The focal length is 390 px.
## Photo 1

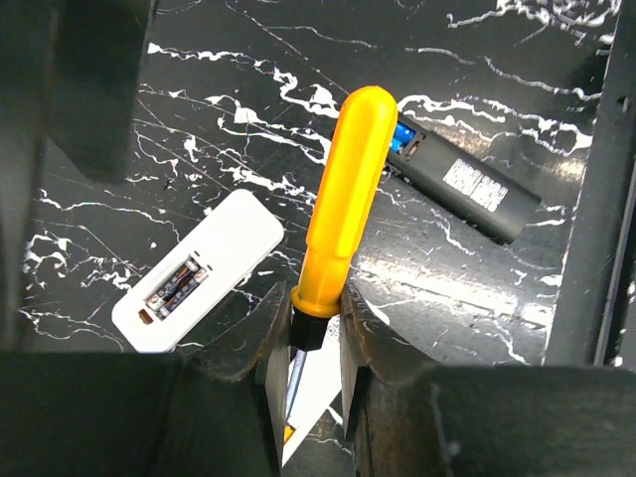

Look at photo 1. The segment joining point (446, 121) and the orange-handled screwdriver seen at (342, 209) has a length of 209 millimeters.
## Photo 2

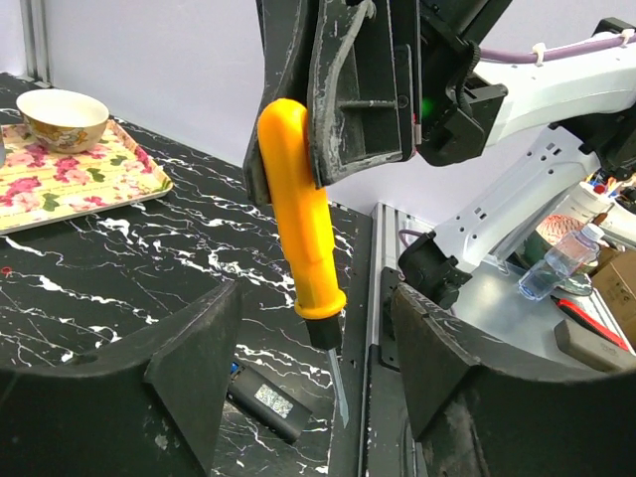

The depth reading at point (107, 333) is 419 millimeters.
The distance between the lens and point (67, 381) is 48 millimeters.
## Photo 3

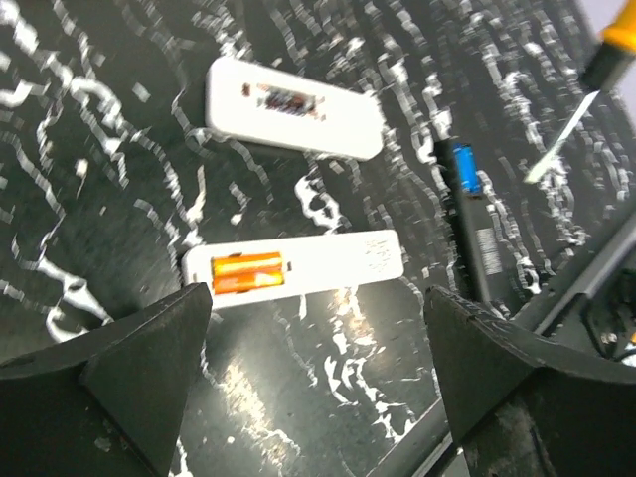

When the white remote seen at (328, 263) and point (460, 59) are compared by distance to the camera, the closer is the white remote seen at (328, 263).
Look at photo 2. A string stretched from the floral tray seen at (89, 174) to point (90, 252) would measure 157 millimeters.
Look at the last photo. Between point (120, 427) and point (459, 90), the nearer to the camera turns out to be point (120, 427).
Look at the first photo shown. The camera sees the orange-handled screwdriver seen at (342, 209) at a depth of 117 millimeters.
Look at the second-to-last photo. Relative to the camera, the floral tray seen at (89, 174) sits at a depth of 577 millimeters.
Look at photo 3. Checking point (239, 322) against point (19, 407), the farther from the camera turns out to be point (239, 322).
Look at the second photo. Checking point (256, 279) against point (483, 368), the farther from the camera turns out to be point (256, 279).
